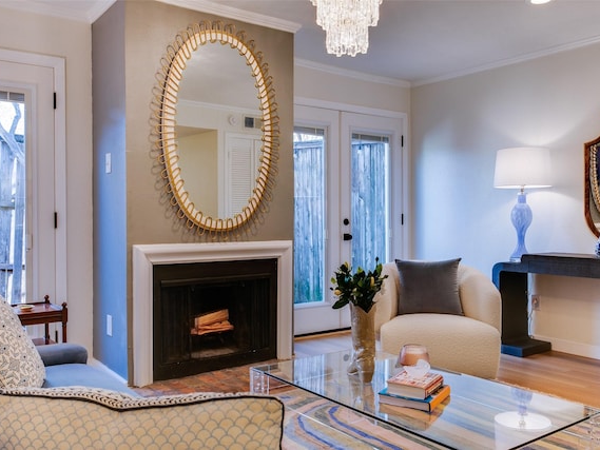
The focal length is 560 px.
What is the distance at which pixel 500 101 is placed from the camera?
4.94m

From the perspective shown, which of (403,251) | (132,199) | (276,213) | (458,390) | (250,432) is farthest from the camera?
(403,251)

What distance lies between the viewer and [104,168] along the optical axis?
363 cm

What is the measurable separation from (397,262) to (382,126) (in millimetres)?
2149

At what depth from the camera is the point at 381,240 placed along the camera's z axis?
18.4ft

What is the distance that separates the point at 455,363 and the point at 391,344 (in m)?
0.38

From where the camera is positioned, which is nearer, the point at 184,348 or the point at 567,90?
the point at 184,348

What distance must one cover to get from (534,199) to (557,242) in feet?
1.31

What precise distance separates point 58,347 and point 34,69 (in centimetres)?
204

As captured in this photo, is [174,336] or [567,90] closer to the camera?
[174,336]

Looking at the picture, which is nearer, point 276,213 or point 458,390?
point 458,390

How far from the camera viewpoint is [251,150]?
155 inches

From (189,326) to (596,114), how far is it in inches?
132

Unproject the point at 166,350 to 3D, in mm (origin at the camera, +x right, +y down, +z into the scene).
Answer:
(-856, 802, 3586)

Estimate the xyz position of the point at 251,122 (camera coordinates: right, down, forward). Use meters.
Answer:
(-0.34, -0.71, 3.93)

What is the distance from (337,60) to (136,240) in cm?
252

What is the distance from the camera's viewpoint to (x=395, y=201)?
5682 mm

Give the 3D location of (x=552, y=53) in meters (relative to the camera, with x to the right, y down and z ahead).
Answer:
(2.02, -1.38, 4.56)

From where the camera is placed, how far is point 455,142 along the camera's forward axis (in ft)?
17.5

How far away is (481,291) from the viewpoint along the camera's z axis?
141 inches

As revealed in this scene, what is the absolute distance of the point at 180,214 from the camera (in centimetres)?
358

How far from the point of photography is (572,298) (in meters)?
4.47

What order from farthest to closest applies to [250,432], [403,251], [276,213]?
[403,251] > [276,213] > [250,432]
